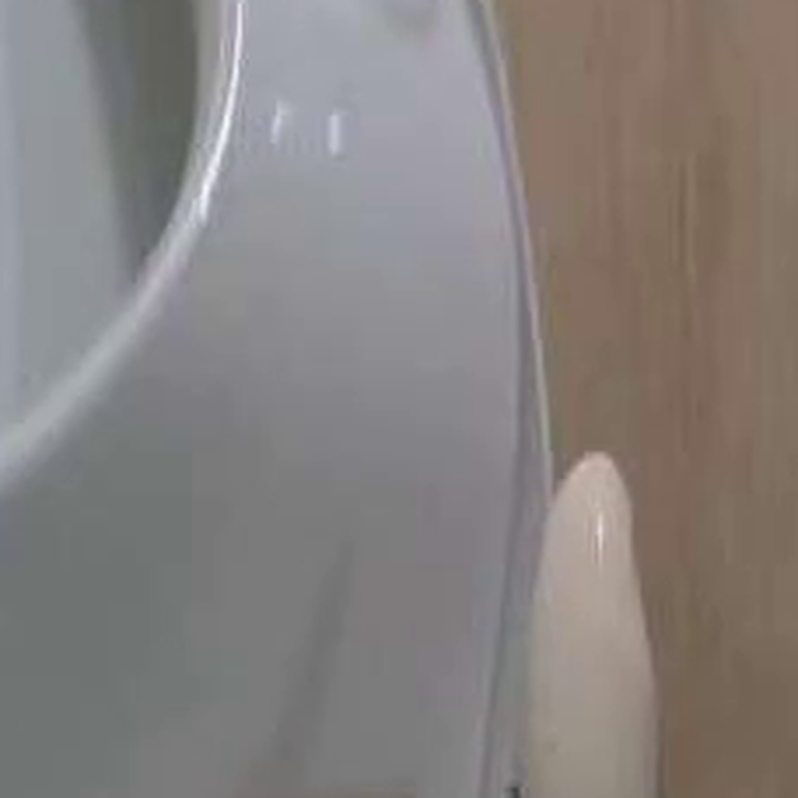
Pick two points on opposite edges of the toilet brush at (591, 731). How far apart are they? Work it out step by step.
True span ≈ 2.1 cm
Endpoints: (523, 728), (659, 735)
Apparent span = √((659 - 523)² + (735 - 728)²) = 136 px
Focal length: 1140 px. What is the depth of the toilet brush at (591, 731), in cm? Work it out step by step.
Depth = focal length × true span / apparent span = 1140 × 2.1 / 136 = 17.6 cm
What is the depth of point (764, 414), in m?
0.604
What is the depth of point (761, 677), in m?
0.593
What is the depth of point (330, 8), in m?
0.254
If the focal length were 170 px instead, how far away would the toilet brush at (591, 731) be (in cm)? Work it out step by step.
Depth = focal length × true span / apparent span = 170 × 2.1 / 136 = 2.6 cm
